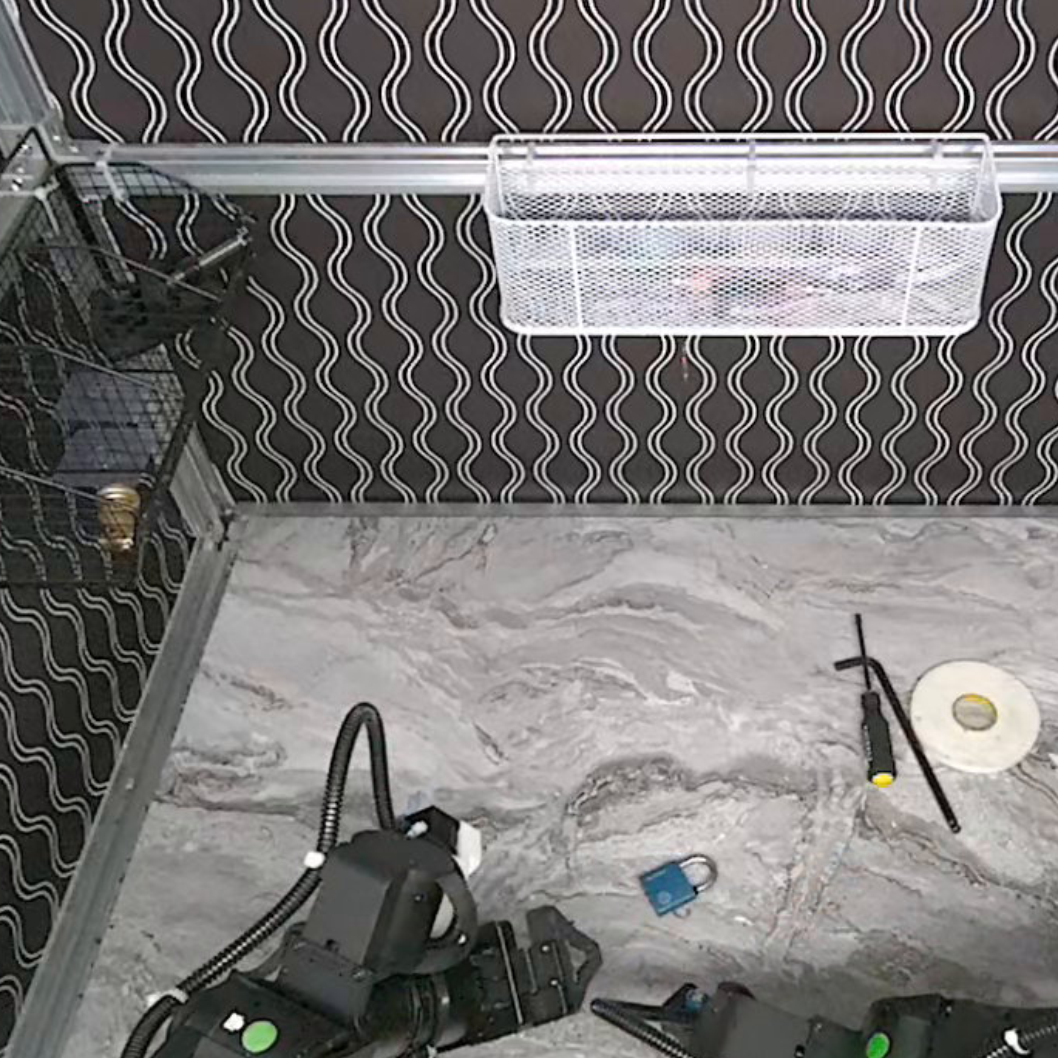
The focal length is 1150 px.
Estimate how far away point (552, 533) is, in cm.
120.3
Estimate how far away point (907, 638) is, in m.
1.118
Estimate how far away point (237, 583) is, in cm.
116.0
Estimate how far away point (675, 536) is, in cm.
120.8
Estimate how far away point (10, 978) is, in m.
0.924
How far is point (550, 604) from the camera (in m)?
1.142
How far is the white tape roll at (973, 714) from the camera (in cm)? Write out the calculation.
Real size ≈ 11.9 cm
Edges: (927, 668), (1019, 759)
Size in the image = √((1019 − 927)² + (759 − 668)²) = 129 px
Depth = focal length × real size / size in the image = 1150 × 11.9 / 129 = 106.1 cm
